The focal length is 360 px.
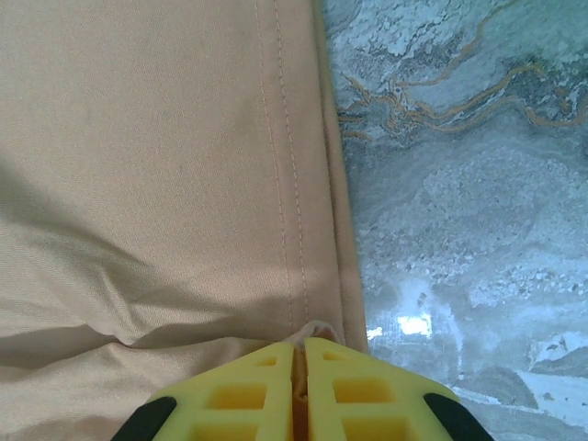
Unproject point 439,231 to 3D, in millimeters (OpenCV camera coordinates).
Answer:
(48, 3, 118)

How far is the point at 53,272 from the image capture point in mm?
122

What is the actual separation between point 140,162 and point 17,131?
0.141 feet

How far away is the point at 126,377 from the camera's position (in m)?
0.132

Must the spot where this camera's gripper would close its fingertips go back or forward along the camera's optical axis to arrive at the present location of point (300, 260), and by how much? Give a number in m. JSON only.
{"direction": "forward", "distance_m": 0.030}

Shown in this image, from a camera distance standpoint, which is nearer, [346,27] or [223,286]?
[346,27]

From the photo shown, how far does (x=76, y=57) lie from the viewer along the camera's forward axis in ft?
0.369

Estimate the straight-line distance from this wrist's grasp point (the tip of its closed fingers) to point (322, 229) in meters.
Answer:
0.042

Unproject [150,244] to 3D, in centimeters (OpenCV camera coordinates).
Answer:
(-5.0, 0.8, 12.4)

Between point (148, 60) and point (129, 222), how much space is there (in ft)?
0.176

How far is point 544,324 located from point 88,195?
16.4 cm

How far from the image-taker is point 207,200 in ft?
0.398

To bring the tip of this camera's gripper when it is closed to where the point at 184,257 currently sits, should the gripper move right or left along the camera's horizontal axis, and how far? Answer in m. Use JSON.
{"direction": "left", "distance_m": 0.040}

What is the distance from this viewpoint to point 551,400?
129 mm

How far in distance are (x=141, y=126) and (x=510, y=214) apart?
0.405 ft

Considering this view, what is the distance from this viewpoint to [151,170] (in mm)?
120

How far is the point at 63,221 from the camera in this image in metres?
0.124

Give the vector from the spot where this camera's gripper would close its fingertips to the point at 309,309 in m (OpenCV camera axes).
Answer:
(0.004, -0.005, 0.031)

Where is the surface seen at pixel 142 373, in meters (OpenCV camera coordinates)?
(-0.056, 0.056, 0.131)

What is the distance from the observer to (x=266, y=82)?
111 millimetres

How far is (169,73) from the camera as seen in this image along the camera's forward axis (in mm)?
112

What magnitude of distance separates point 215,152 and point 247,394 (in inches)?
2.95

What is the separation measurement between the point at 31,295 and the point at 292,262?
0.097 metres
